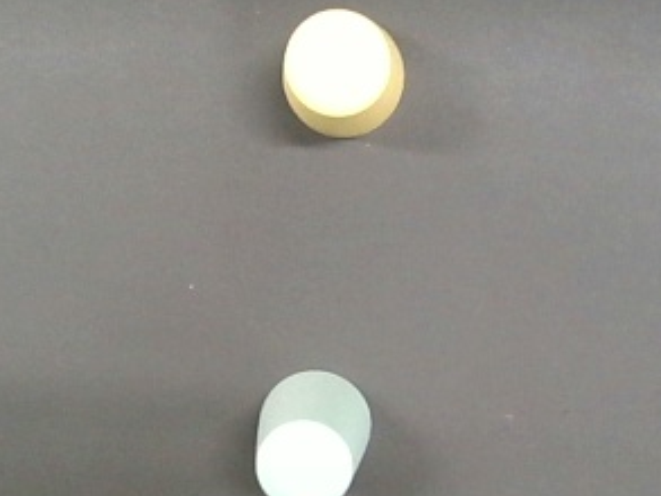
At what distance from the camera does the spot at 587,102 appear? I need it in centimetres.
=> 55.2
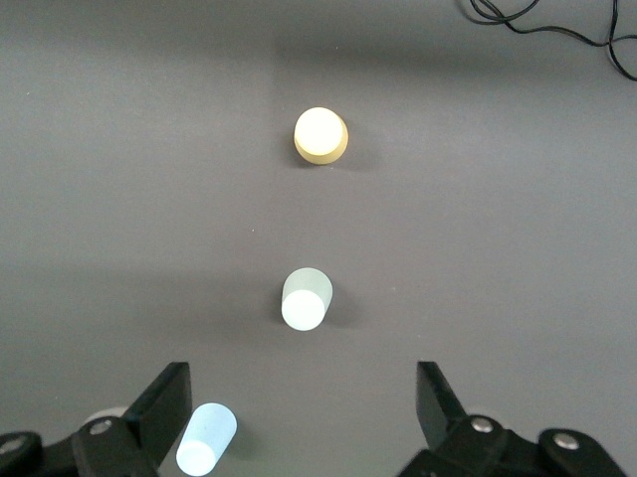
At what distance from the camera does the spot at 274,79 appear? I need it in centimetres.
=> 53.6
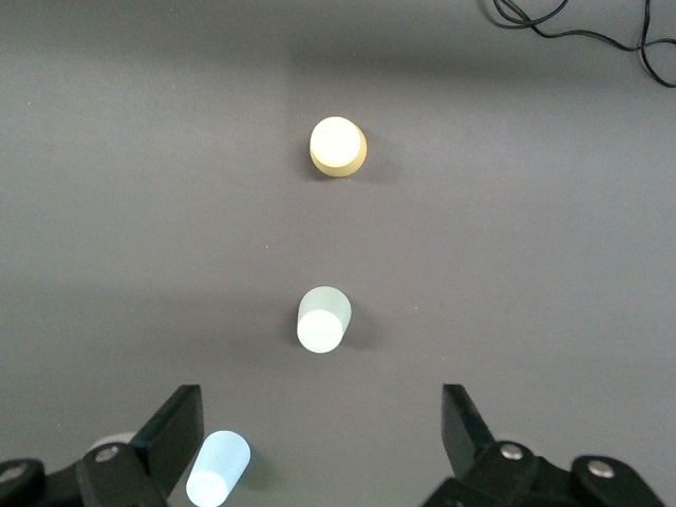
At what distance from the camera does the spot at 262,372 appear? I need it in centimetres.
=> 60.7
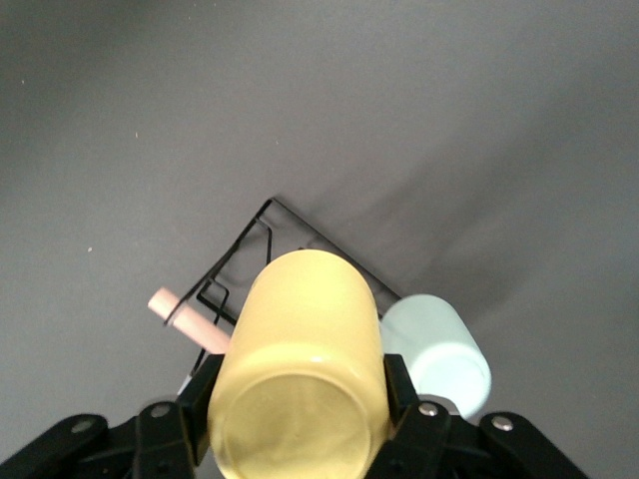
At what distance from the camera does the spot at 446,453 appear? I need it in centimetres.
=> 9.8
